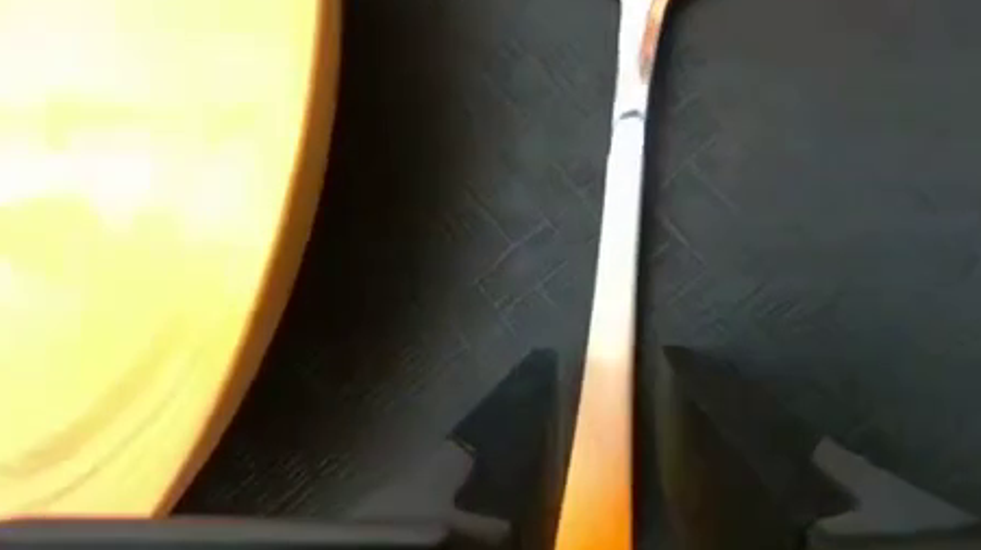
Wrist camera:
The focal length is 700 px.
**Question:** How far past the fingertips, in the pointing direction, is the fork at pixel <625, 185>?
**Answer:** Estimated 1.5 centimeters.

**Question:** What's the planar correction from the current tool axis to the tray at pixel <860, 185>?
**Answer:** It's 3.9 centimeters to the right and 2.7 centimeters up.

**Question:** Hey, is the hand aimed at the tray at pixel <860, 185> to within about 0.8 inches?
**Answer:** No.

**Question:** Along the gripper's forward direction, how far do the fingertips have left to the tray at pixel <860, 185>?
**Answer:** The tray at pixel <860, 185>: 1.0 centimeters.

